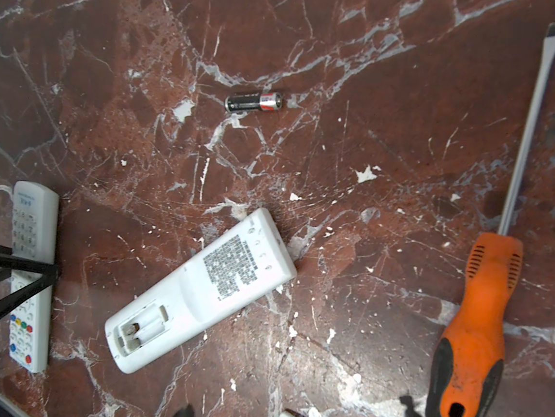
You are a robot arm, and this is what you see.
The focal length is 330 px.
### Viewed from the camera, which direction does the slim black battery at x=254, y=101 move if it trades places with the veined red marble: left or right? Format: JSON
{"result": "right"}

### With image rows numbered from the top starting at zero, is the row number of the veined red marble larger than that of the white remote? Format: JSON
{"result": "no"}

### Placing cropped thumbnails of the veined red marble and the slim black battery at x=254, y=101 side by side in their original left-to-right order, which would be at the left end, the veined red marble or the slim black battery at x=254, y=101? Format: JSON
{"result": "the slim black battery"}

